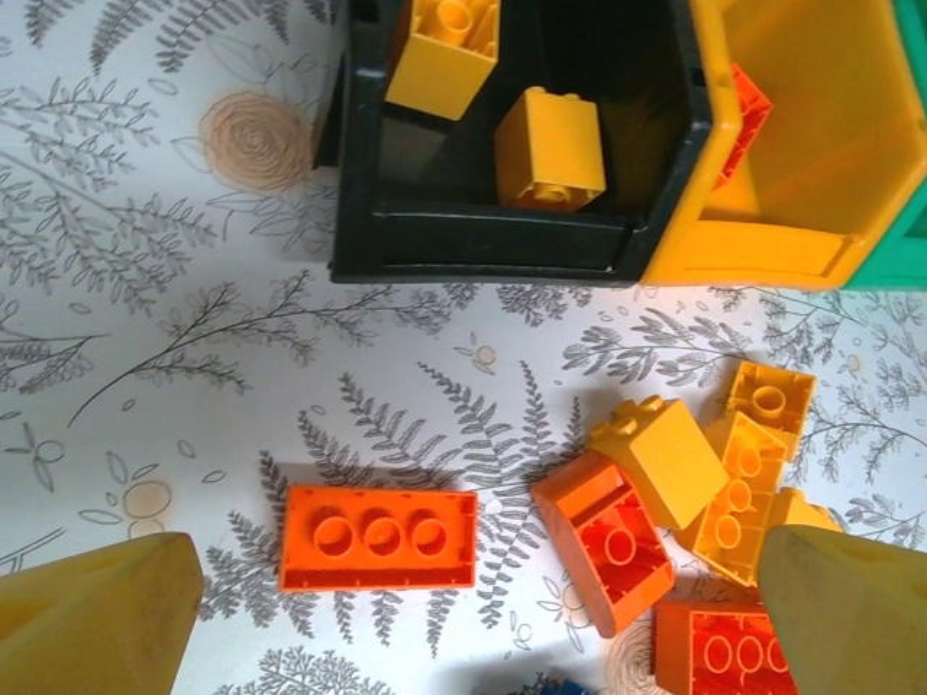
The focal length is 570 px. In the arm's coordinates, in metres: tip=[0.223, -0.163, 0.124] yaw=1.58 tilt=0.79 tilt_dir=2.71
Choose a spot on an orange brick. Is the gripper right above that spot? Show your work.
Orange brick: at (380, 537)
Spot straight below the gripper: (357, 524)
Error right in the image ≈ 0.008 m
Error up in the image ≈ -0.004 m
Image right, in the arm's axes = (cos(yaw), sin(yaw)) = (cos(1.58), sin(1.58)) = (-0.009, 1.000)
Image up, in the arm's axes = (-sin(yaw), cos(yaw)) = (-1.000, -0.009)
Move = error right × image right + error up × image up = 0.008 × (-0.009, 1.000) + (-0.004) × (-1.000, -0.009) = (0.004, 0.008) m
Goal = tip + move = (0.223, -0.163) + (0.004, 0.008) = (0.227, -0.155) m
Distance to move = √(0.004² + 0.008²) = 0.009 m
Lined up (within 0.02 m)? 0.009 < 0.02, so yes
